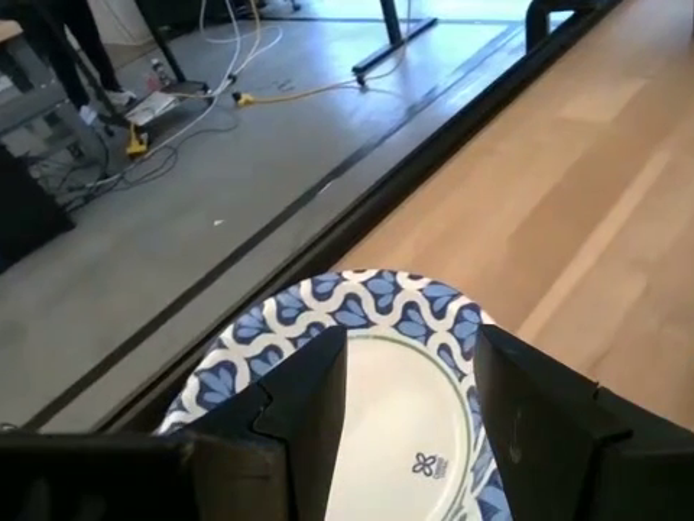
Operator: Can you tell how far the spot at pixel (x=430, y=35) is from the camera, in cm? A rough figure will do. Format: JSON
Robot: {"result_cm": 301}
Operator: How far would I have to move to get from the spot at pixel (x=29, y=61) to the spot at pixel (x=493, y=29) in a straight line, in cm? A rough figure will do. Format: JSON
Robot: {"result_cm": 256}
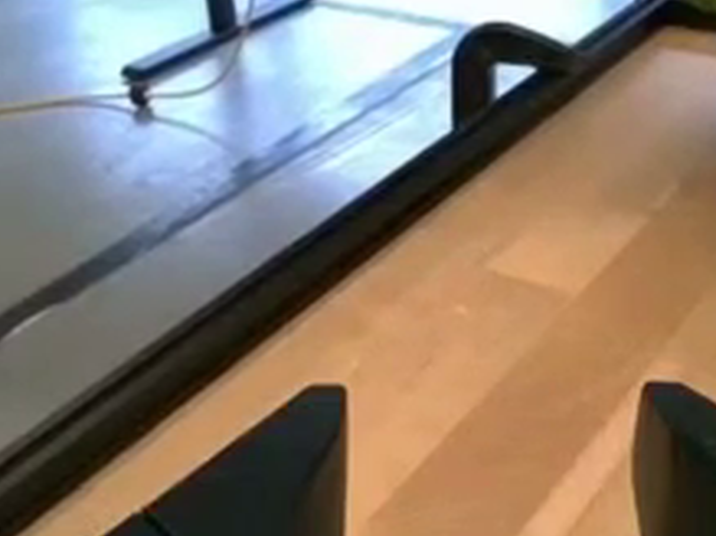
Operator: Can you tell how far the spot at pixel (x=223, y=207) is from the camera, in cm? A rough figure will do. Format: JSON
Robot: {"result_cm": 235}
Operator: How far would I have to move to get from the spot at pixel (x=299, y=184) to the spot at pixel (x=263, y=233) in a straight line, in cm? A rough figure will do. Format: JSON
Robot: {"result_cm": 22}
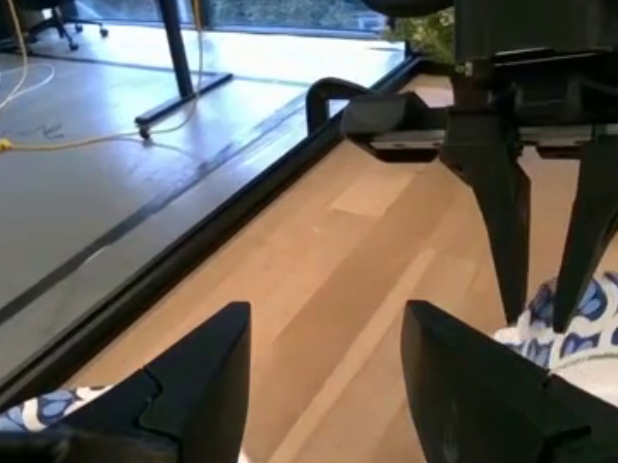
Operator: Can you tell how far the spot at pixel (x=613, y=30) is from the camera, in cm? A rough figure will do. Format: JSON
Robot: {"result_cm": 18}
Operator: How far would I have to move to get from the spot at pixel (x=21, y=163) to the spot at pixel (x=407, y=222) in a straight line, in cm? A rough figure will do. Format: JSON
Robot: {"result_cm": 267}
